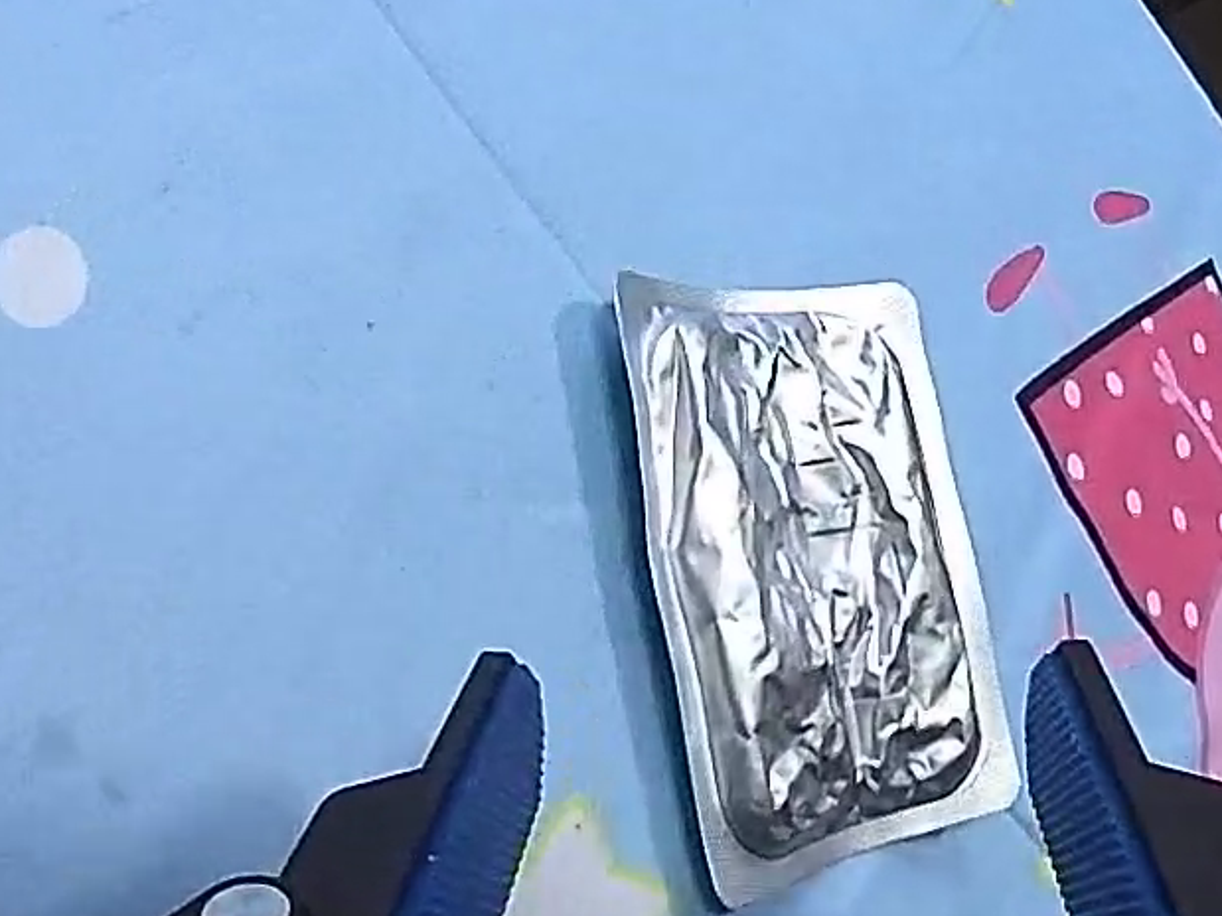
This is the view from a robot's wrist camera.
How far is it from the blue cartoon tablecloth located at (38, 490) over to the crumpled silver foil packet located at (816, 575)? Use inches. -> 4.5 inches
Please compare the blue cartoon tablecloth located at (38, 490) and the crumpled silver foil packet located at (816, 575) and say which is nearer to the camera. -> the blue cartoon tablecloth
Work out how long the crumpled silver foil packet located at (816, 575) is. Use inches. -> 3.8 inches
